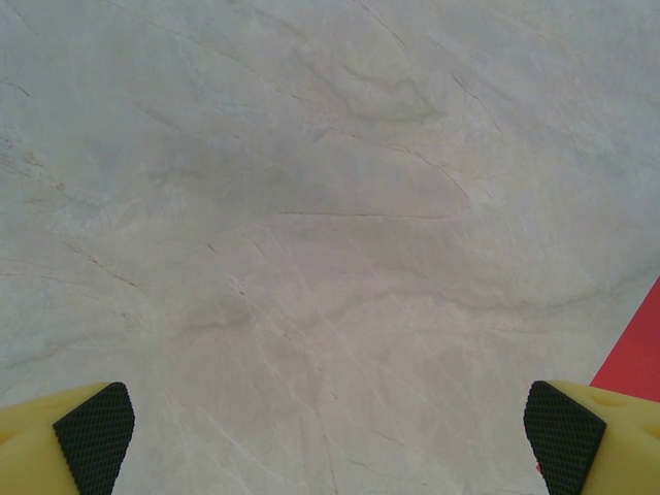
Question: What's the distance from my viewpoint to the sheet at pixel column 637, row 355? I need it in m. No need to be exact.
Answer: 0.26m

Question: Is it point column 138, row 419 or point column 465, row 337 that's closer to the camera?
Answer: Point column 138, row 419

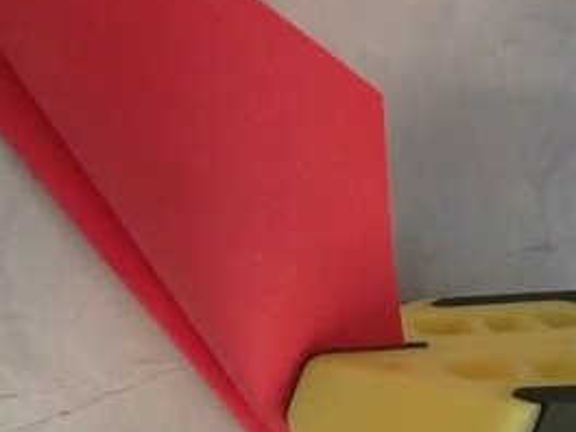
Question: What's the distance from my viewpoint to point column 385, row 337? I need it in m. No need to be exact.
Answer: 0.16m

